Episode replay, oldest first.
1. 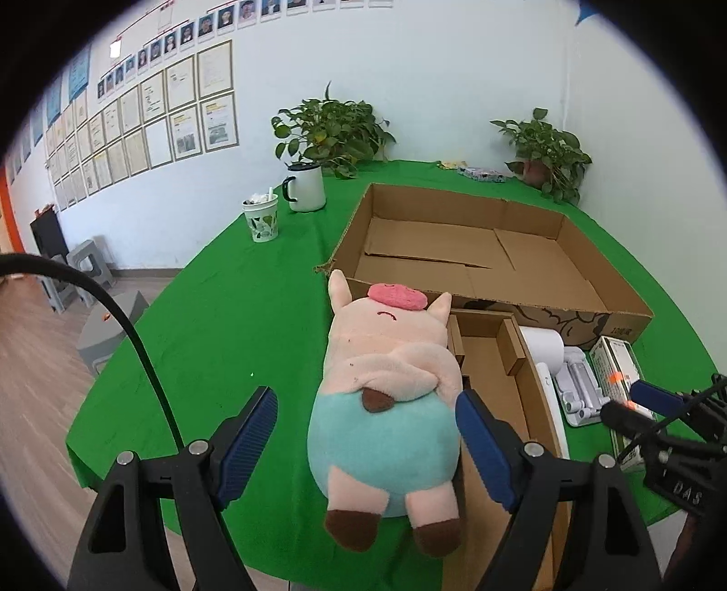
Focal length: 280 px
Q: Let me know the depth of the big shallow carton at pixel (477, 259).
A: 44.7 cm.
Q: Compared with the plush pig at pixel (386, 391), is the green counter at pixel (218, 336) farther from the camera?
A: Yes.
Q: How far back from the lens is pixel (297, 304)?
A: 35.8 cm.
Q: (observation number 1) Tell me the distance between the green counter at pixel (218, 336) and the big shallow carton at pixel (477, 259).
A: 41.6 cm.
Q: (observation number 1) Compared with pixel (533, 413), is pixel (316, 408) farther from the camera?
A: No.
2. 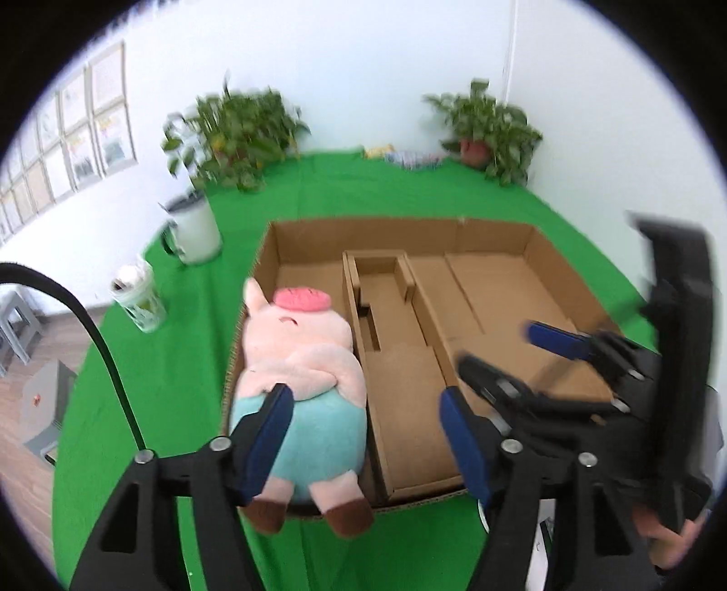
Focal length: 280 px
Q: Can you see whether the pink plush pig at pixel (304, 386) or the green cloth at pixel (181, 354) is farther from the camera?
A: The green cloth.
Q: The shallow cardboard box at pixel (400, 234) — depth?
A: 40.3 cm.
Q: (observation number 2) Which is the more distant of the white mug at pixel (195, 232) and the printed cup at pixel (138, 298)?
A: The white mug.
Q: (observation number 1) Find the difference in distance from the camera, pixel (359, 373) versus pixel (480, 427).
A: 6.6 cm.
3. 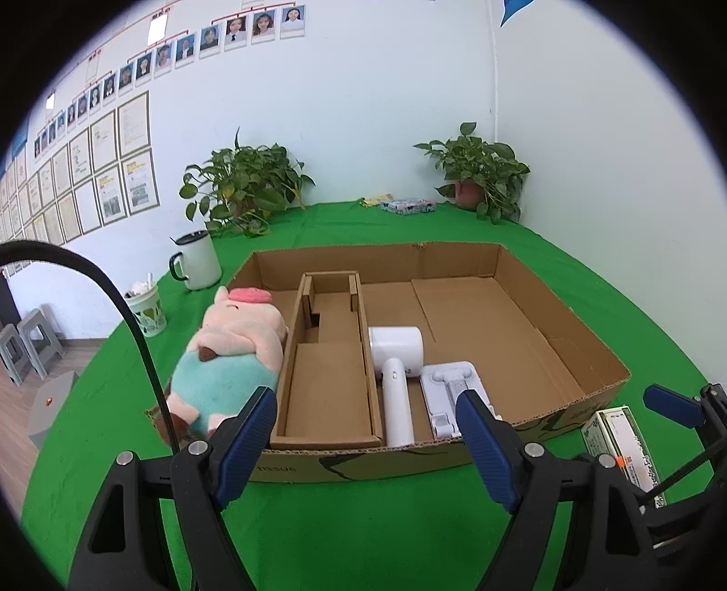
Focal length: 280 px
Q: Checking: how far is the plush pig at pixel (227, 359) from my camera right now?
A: 20.0 cm.
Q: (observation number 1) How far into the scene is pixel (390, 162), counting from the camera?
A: 111.4 cm.
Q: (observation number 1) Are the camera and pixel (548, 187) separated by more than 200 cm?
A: No.
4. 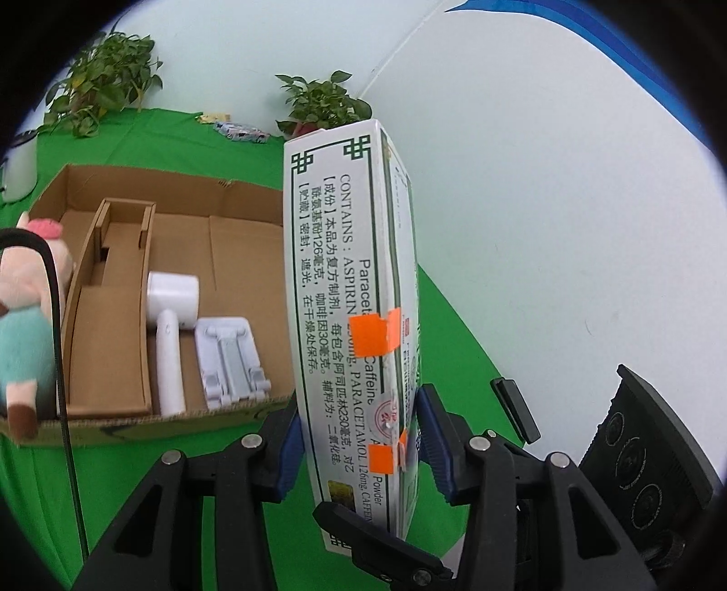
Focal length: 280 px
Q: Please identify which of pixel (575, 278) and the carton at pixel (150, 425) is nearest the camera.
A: The carton at pixel (150, 425).
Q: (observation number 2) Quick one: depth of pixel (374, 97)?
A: 83.1 cm.
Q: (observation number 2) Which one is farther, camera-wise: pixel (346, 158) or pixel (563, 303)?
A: Pixel (346, 158).
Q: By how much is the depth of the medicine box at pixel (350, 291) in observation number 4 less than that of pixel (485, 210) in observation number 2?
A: 55.2 cm.
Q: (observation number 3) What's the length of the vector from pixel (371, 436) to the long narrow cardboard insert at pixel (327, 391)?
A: 7.0 cm.
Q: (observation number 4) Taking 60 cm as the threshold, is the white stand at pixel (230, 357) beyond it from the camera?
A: No.
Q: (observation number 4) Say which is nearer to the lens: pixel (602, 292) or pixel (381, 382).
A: Pixel (381, 382).
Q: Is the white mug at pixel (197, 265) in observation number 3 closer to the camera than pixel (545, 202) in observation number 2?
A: Yes.
